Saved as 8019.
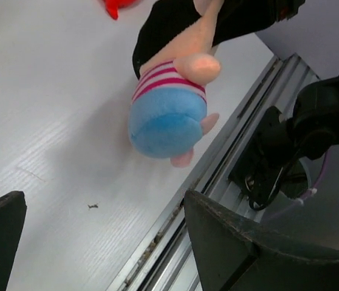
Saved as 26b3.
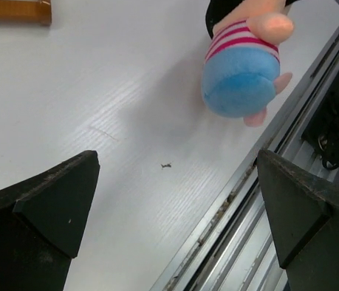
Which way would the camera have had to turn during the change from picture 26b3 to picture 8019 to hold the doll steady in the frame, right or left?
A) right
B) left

B

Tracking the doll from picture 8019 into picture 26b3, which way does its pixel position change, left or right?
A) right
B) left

A

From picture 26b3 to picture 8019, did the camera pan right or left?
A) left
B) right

B

